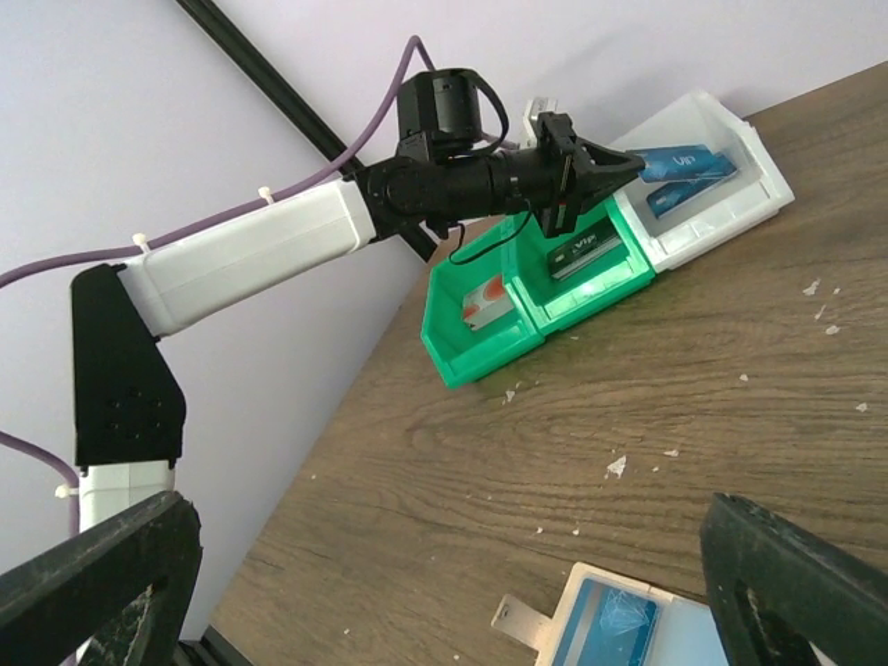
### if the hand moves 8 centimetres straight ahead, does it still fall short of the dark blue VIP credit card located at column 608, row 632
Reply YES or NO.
YES.

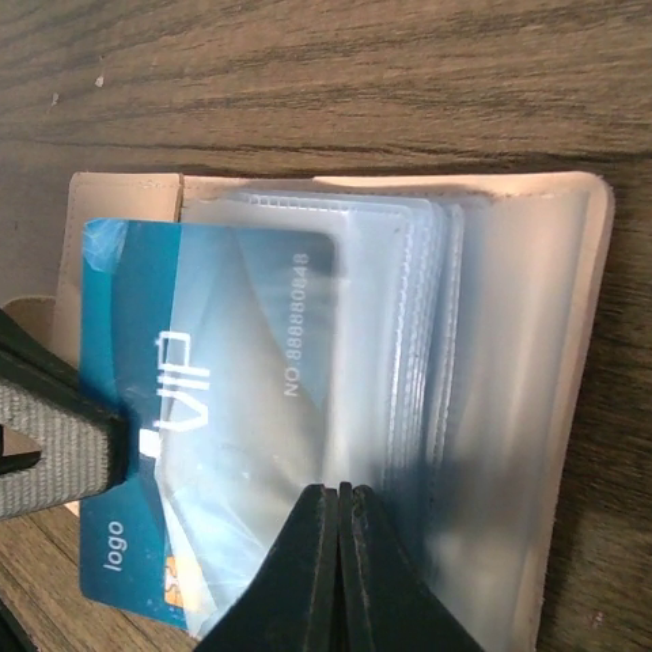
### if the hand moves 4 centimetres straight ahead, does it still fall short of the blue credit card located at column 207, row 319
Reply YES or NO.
NO.

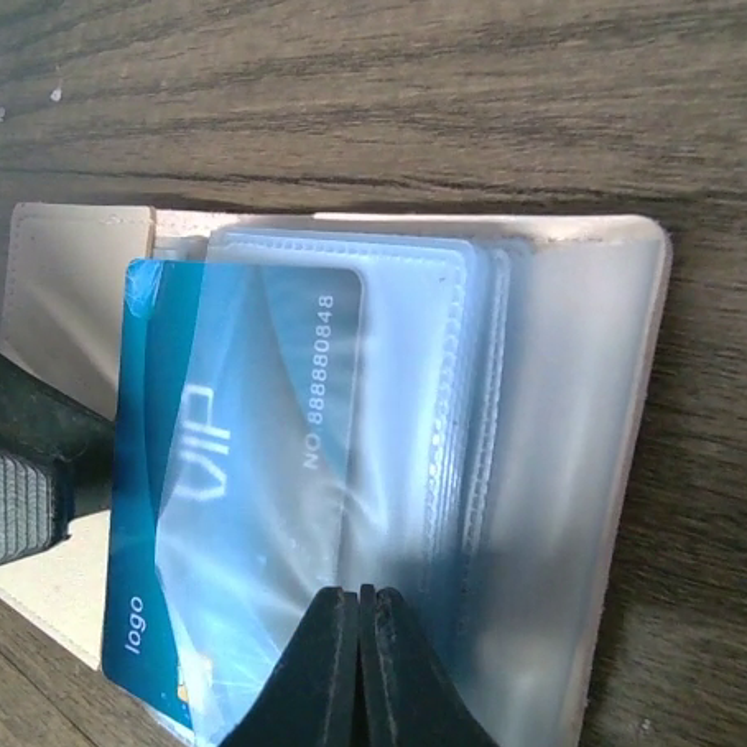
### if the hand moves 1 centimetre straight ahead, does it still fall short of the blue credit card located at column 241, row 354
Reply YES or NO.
YES.

